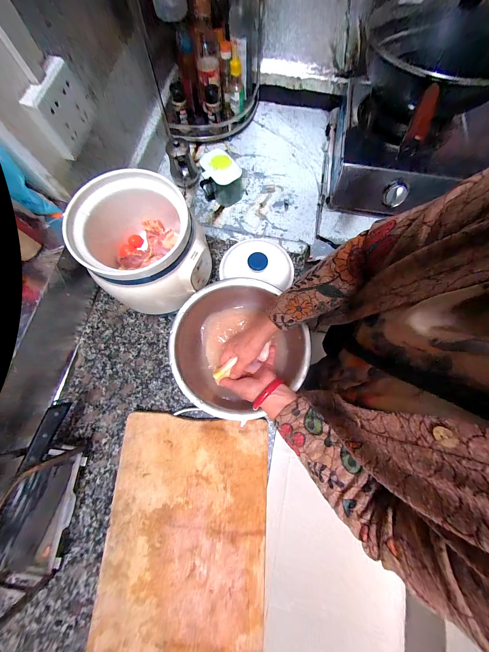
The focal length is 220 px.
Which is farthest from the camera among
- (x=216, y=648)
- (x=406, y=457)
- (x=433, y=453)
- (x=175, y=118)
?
(x=175, y=118)

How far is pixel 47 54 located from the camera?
0.345 metres

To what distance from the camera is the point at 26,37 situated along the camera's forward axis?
0.316 m

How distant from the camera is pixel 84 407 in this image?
48.6 centimetres

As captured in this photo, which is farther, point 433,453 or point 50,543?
point 50,543

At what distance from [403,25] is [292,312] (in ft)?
2.182

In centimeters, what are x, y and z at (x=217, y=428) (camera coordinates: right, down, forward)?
(-5.6, 21.4, 46.1)

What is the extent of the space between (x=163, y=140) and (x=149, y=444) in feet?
2.655

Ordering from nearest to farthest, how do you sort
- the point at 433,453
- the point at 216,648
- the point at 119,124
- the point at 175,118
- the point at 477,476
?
the point at 477,476 → the point at 433,453 → the point at 216,648 → the point at 119,124 → the point at 175,118

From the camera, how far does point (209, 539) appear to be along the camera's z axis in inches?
16.29

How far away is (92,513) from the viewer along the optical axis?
1.436 ft

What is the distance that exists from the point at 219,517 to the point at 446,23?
1146 millimetres

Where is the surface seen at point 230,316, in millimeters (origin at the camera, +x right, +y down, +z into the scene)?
(-33, -22, 522)

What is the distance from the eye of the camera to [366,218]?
0.601 m

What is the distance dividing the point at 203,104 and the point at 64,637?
122.4 centimetres

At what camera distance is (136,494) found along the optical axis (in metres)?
0.427

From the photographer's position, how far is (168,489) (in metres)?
0.433

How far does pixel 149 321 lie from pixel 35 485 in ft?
1.190

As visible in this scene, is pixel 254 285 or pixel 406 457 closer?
pixel 406 457

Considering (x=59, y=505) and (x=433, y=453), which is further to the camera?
(x=59, y=505)

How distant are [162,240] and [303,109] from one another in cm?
70.7

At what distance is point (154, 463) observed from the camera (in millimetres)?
441

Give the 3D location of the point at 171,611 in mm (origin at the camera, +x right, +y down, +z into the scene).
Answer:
(-127, 497, 384)
